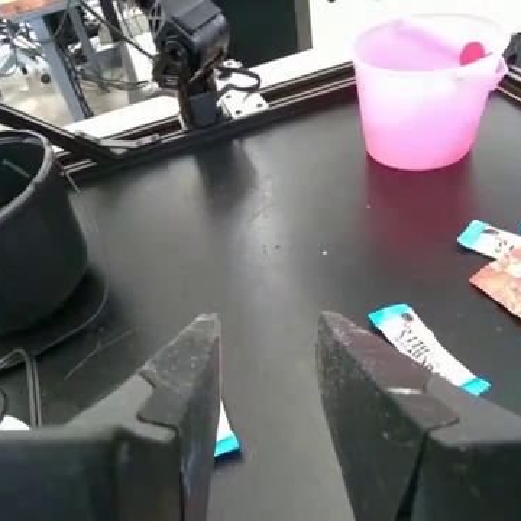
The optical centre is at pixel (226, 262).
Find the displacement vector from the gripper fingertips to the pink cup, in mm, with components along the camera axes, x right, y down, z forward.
172, -168, 321
